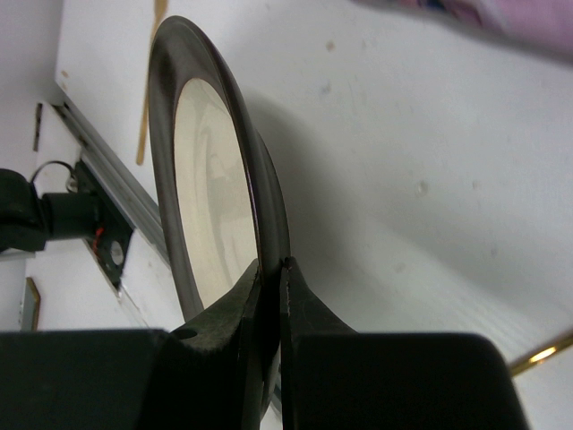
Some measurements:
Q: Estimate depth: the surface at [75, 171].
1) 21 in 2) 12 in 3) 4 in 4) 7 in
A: 1) 21 in
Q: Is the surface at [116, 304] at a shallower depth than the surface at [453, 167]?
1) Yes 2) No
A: 2) No
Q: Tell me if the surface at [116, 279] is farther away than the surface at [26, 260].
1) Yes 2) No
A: 2) No
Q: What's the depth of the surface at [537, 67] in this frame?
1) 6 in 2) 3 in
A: 1) 6 in
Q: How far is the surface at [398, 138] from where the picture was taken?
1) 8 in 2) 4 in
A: 1) 8 in
